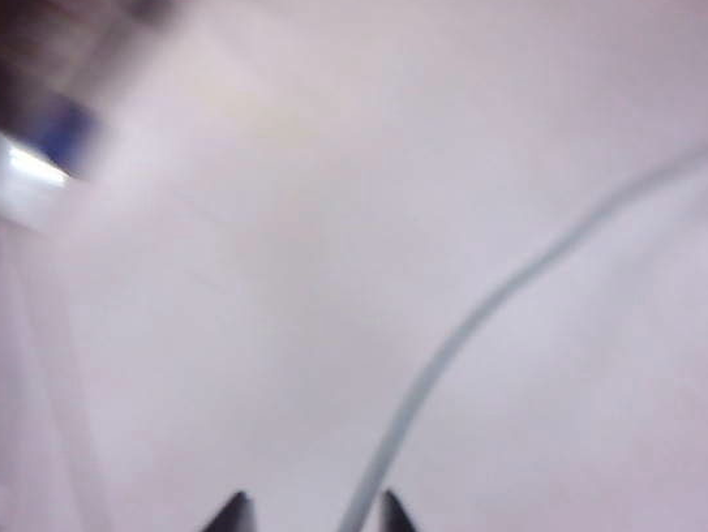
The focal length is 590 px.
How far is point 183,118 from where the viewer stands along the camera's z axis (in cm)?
32.7

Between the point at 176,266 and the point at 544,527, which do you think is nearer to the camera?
the point at 544,527

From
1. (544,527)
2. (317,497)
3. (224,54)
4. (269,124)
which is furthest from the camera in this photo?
(224,54)

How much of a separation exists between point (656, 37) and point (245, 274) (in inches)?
7.29

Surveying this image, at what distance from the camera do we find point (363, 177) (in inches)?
9.80

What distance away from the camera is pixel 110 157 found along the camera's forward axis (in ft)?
1.159

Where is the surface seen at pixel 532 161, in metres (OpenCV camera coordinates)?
(0.064, -0.037, 0.210)

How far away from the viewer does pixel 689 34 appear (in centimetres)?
19.3

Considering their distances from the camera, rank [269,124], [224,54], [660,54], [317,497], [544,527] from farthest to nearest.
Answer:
[224,54]
[269,124]
[317,497]
[660,54]
[544,527]

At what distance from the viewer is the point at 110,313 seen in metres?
0.312

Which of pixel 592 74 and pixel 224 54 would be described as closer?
pixel 592 74

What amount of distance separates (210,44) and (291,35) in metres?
0.059

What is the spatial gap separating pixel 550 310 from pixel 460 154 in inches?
2.80

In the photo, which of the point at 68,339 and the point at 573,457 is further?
the point at 68,339

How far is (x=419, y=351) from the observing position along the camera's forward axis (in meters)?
0.213

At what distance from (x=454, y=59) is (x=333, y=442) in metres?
0.159

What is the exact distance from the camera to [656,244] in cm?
18.1

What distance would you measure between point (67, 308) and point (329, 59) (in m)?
0.197

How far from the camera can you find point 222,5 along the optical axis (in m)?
0.337

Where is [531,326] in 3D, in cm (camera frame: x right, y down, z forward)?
(5.9, 2.0, 19.4)

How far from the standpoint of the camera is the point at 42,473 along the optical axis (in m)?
0.304

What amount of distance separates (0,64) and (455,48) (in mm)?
344

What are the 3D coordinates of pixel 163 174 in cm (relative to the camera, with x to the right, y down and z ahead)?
(-10.2, -4.9, 32.2)
